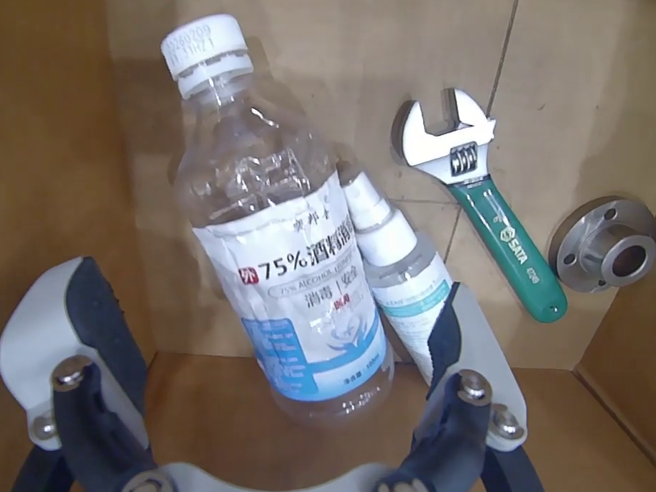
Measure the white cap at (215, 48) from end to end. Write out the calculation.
True span: about 3.0 cm
Endpoints: (169, 68), (243, 37)
Span in pixels = sqrt((243 - 169)^2 + (68 - 37)^2) = 80 px
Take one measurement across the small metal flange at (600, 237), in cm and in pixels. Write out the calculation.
True span: about 4.5 cm
Endpoints: (593, 200), (610, 286)
Span in pixels = sqrt((610 - 593)^2 + (286 - 200)^2) = 88 px
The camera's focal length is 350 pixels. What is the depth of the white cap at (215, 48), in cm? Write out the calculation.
Distance from the camera = focal length * true span / span in pixels = 350 * 3.0 / 80 = 13.1 cm
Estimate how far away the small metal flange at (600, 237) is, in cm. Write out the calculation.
Distance from the camera = focal length * true span / span in pixels = 350 * 4.5 / 88 = 17.9 cm
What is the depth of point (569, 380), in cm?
21.8
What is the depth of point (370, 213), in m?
0.159
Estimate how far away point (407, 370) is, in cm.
21.7
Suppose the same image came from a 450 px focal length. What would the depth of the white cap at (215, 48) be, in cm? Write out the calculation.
Distance from the camera = focal length * true span / span in pixels = 450 * 3.0 / 80 = 16.9 cm
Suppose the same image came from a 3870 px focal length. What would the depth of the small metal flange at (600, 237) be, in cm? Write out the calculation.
Distance from the camera = focal length * true span / span in pixels = 3870 * 4.5 / 88 = 197.9 cm
